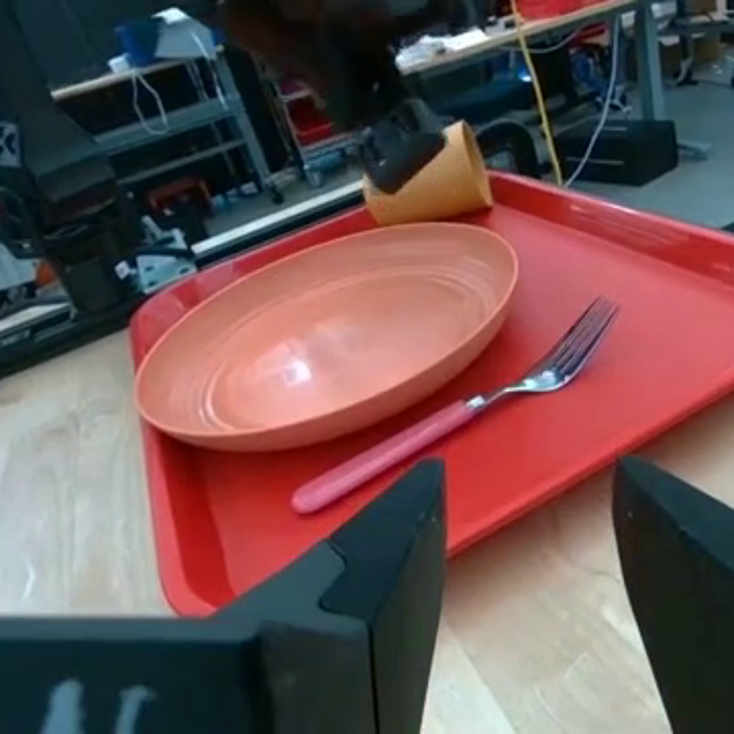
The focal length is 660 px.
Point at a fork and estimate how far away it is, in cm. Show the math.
Location: (557, 368)
Edge pixels: (313, 512), (611, 323)
Apparent size = sqrt((611 - 313)^2 + (512 - 323)^2) = 353 px
True size: about 19.1 cm
Depth = focal length * true size / apparent size = 660 * 19.1 / 353 = 35.7 cm
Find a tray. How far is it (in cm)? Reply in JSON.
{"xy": [726, 298], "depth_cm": 37.5}
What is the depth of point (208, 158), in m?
3.73
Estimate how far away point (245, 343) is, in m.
0.46
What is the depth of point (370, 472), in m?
0.32
